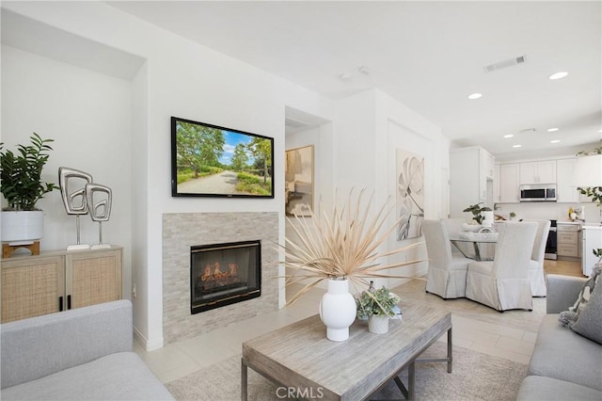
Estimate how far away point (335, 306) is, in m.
1.58
